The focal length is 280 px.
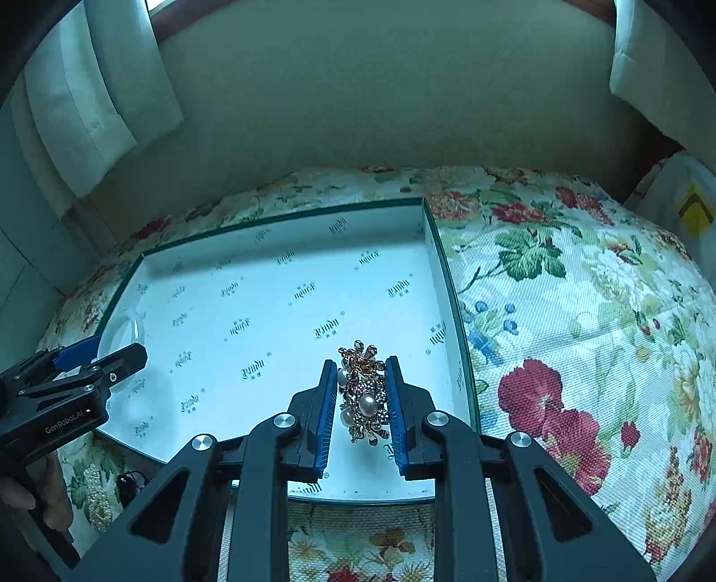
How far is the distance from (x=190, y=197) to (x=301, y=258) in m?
0.391

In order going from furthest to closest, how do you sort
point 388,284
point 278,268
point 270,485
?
1. point 278,268
2. point 388,284
3. point 270,485

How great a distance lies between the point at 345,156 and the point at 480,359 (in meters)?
0.399

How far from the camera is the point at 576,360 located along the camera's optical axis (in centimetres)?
14.0

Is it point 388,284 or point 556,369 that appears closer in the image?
point 556,369

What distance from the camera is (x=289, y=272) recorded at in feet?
0.754

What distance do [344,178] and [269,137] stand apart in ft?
0.604

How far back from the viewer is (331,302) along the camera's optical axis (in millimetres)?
202

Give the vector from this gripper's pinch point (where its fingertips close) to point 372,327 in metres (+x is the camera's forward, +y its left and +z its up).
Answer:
(0.054, -0.007, 0.018)

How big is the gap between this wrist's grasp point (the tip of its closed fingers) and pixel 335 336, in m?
0.058

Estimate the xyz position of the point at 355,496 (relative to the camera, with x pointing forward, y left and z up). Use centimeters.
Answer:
(11.6, 0.3, -10.2)

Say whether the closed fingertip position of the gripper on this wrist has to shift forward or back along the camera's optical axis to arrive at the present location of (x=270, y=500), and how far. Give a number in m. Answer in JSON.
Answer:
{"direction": "back", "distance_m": 0.082}

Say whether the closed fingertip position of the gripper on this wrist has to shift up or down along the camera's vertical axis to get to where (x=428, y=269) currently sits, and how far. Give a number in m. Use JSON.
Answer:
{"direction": "up", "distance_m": 0.060}

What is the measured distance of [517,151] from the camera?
38.6cm

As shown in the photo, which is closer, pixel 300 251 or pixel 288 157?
pixel 300 251

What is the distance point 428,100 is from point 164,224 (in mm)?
521

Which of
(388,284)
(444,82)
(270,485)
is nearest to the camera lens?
(270,485)

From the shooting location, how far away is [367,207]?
222mm

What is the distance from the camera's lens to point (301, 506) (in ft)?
0.383

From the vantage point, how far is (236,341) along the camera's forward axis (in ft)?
0.631

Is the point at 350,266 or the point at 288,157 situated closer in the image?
the point at 350,266

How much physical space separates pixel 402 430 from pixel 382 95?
0.444 metres

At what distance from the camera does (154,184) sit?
0.421 metres

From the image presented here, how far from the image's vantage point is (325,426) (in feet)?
0.262

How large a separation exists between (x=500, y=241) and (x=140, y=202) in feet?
2.251

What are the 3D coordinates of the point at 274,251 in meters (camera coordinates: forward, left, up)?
(0.251, 0.083, 0.046)

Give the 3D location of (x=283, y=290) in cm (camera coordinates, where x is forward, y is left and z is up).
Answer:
(21.7, 6.3, 0.7)
